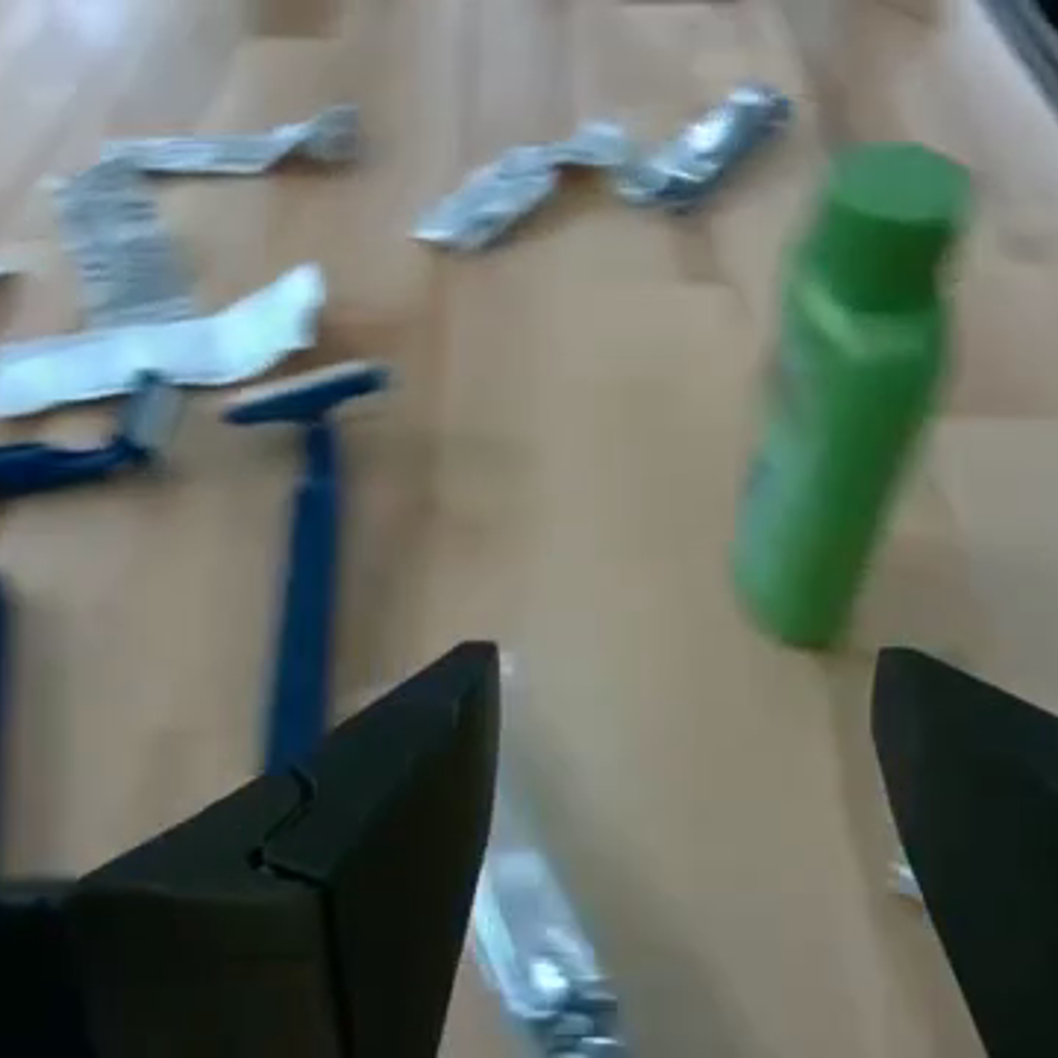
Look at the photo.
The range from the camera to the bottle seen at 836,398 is 15 cm.
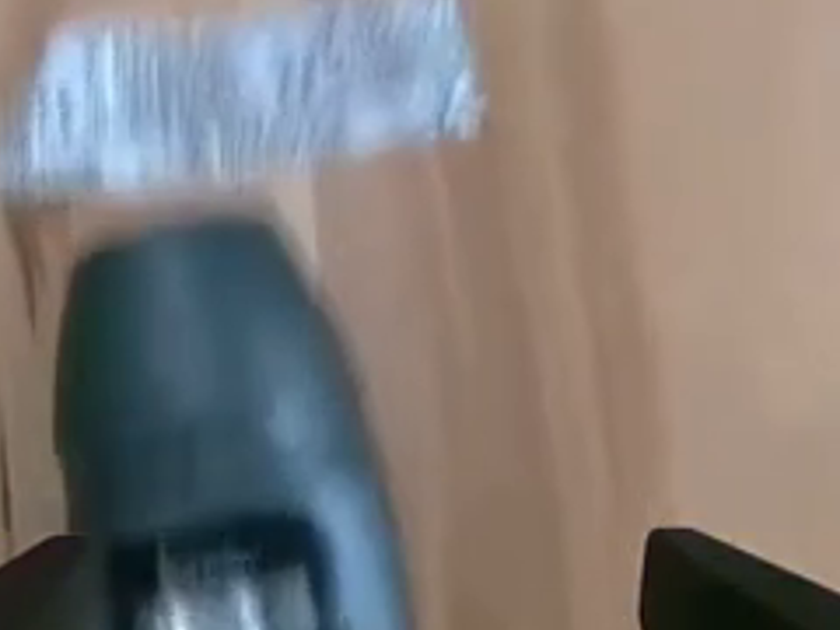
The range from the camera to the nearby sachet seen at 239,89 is 20 cm.
